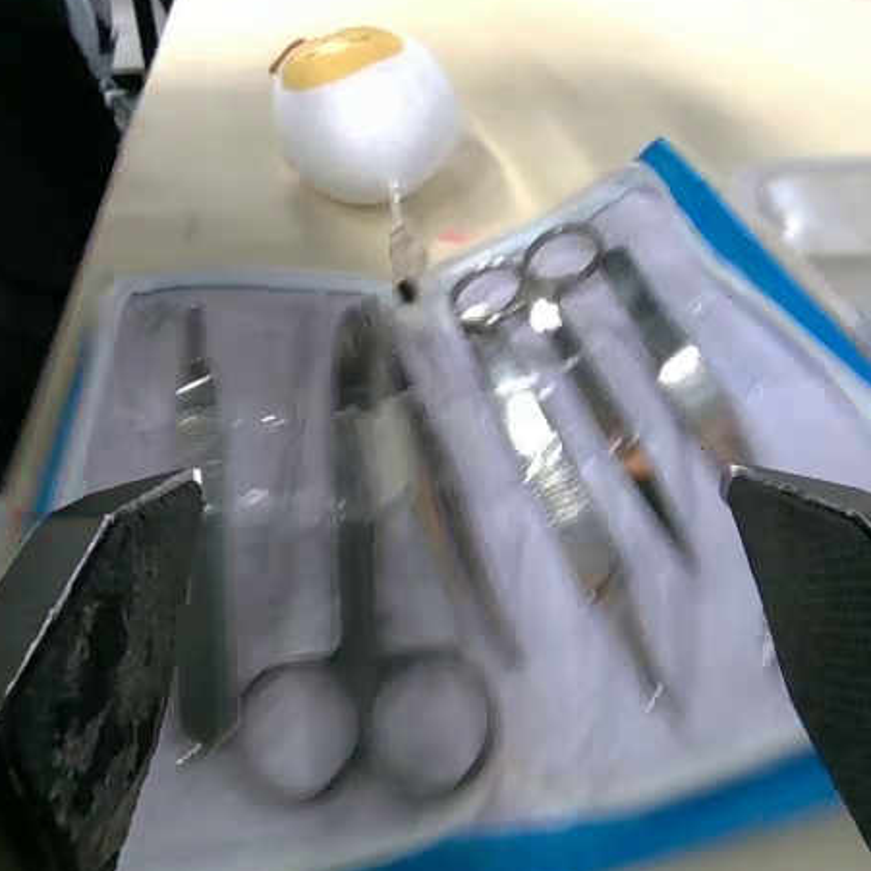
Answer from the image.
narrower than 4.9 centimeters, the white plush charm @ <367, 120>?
no

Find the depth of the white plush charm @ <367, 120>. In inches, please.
10.3

